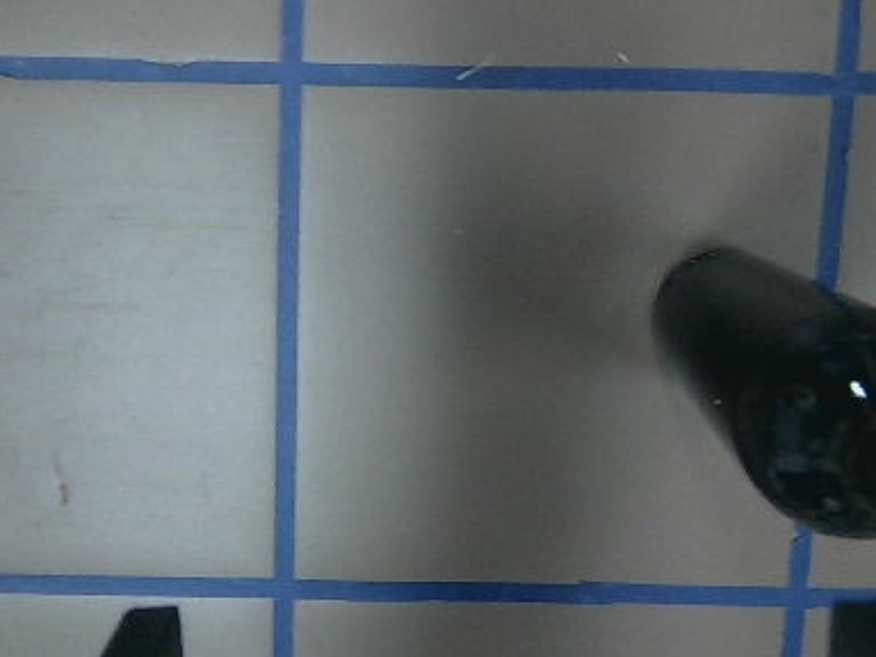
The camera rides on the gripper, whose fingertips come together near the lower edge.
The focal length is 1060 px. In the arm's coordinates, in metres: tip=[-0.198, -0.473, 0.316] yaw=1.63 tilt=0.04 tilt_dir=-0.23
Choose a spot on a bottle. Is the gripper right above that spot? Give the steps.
Bottle: pixel (845, 409)
Where the gripper would land: (451, 278)
Error right in the image ≈ 0.110 m
Error up in the image ≈ -0.011 m
Image right, in the arm's axes = (cos(yaw), sin(yaw)) = (cos(1.63), sin(1.63)) = (-0.059, 0.998)
Image up, in the arm's axes = (-sin(yaw), cos(yaw)) = (-0.998, -0.059)
Move = error right × image right + error up × image up = 0.110 × (-0.059, 0.998) + (-0.011) × (-0.998, -0.059) = (0.004, 0.110) m
Goal = tip + move = (-0.198, -0.473) + (0.004, 0.110) = (-0.194, -0.363) m
Length of the move = √(0.004² + 0.110²) = 0.110 m
Lined up (within 0.02 m)? 0.110 ≥ 0.02, so no
